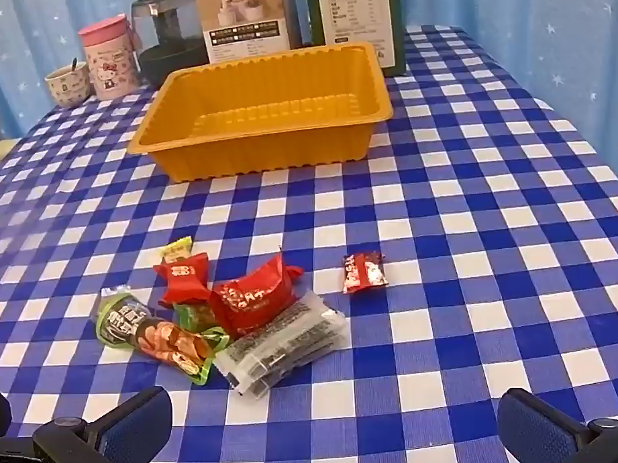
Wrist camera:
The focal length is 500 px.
Jaw opening for the larger red packet seen at (255,301)? A rough figure will do.
Answer: 37 millimetres
How long would a straight line from the empty orange tray seen at (269,157) to the larger red packet seen at (255,301) be? A rough figure will do.
Answer: 222 millimetres
Please tell me the depth of the empty orange tray seen at (269,157) as seen from the camera. A rough figure will do.
Answer: 509 millimetres
the depth at the green-and-black packet seen at (155,335)? A rough figure will do.
Answer: 339 millimetres
Depth to the small red candy seen at (364,272), please. A rough figure will do.
Answer: 376 millimetres
